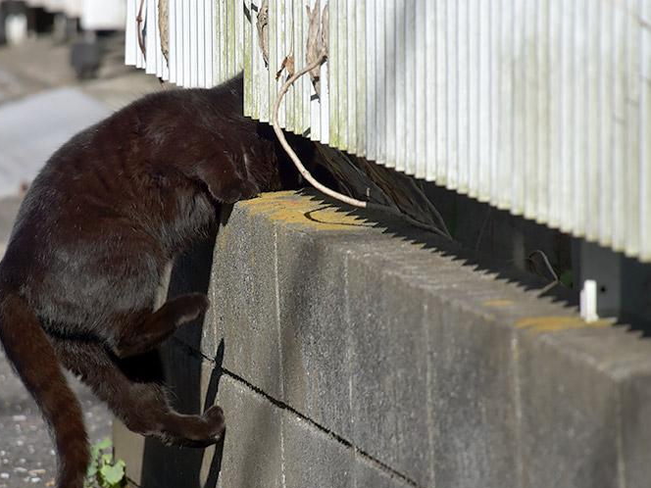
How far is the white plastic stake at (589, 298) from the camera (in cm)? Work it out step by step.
Opposite edges: (587, 279), (589, 322)
Real size ≈ 8.3 cm
Apparent size = √((589 - 587)² + (322 - 279)²) = 43 px
Focal length ≈ 2180 px
Distance = focal length · real size / apparent size = 2180 · 8.3 / 43 = 420.8 cm
